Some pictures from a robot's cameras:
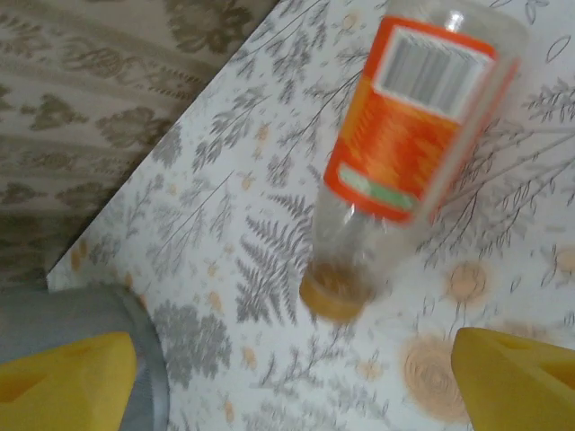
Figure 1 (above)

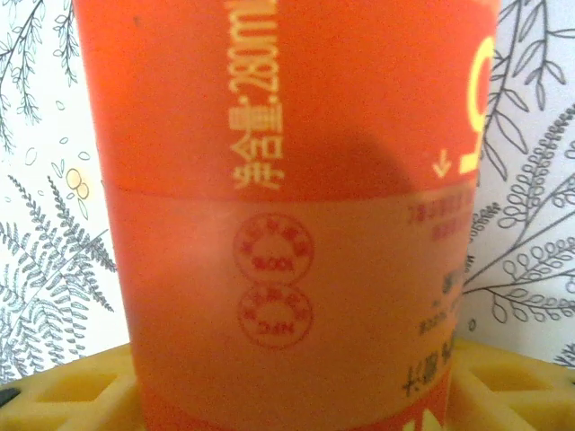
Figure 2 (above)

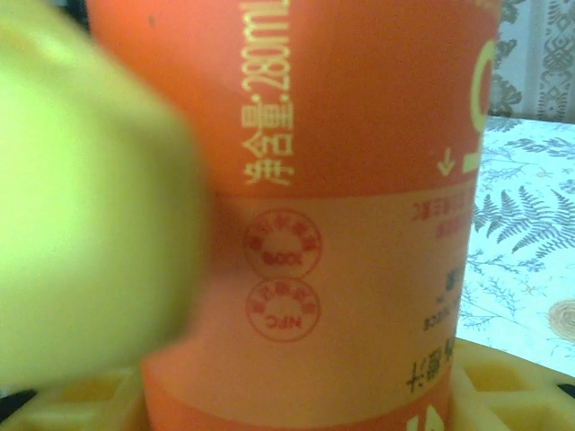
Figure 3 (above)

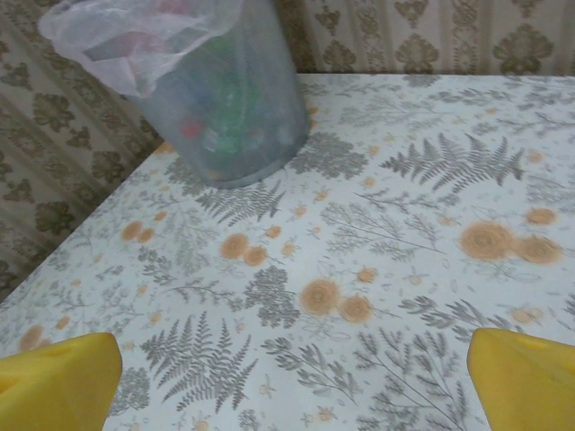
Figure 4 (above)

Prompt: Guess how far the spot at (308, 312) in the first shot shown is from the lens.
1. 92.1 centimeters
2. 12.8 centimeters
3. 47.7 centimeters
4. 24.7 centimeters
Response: 4.

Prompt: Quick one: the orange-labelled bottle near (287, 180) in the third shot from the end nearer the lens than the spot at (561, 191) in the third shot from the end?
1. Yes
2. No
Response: 1.

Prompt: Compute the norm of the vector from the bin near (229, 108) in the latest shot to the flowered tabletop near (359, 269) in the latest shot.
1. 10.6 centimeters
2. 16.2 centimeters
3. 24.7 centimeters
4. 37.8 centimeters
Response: 3.

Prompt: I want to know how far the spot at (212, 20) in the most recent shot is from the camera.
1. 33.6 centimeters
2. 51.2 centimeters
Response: 1.

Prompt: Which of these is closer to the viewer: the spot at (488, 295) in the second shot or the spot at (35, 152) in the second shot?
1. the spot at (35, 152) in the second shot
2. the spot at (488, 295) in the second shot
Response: 2.

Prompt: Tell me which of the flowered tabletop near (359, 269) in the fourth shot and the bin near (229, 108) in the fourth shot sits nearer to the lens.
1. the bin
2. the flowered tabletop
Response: 2.

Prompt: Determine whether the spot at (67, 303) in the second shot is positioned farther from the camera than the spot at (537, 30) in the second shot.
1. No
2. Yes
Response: 2.

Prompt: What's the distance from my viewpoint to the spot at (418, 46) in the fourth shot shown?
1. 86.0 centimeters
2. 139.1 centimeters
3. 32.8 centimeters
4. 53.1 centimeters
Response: 4.

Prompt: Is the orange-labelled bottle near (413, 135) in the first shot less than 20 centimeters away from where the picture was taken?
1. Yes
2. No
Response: 1.

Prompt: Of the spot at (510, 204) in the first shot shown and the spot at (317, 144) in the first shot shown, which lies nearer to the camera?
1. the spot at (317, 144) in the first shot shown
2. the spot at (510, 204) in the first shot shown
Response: 2.

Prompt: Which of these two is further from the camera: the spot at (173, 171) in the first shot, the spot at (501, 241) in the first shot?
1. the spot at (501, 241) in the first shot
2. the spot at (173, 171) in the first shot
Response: 2.

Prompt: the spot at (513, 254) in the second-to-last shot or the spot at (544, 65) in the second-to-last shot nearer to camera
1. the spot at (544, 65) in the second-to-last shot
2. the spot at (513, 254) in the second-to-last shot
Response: 2.

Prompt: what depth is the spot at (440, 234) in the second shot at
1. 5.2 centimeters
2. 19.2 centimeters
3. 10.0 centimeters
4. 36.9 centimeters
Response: 1.

